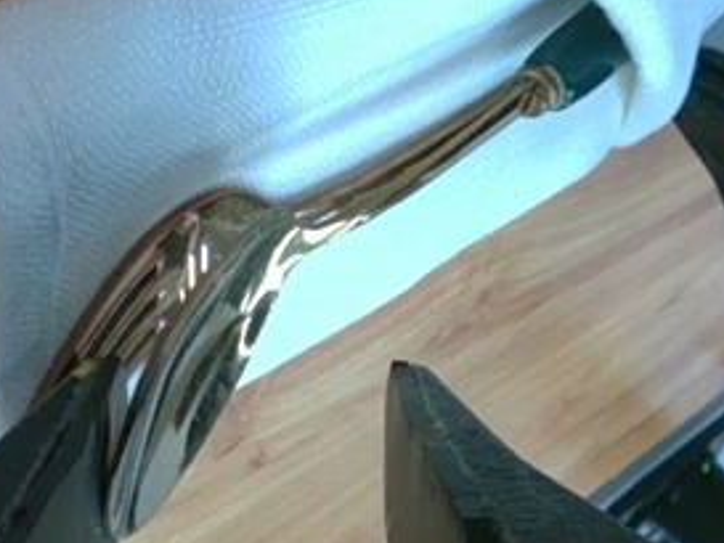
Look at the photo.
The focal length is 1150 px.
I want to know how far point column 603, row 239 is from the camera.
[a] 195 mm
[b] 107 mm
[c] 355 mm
[c] 355 mm

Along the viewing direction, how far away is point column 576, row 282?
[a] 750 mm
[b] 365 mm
[b] 365 mm

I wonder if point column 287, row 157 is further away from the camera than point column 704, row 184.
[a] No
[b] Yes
[a] No

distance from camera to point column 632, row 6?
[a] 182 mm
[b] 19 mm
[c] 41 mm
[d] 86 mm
[a] 182 mm

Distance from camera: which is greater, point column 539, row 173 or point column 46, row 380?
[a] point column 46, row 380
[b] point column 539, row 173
[b] point column 539, row 173

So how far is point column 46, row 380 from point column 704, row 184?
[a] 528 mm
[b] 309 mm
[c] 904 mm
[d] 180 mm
[b] 309 mm

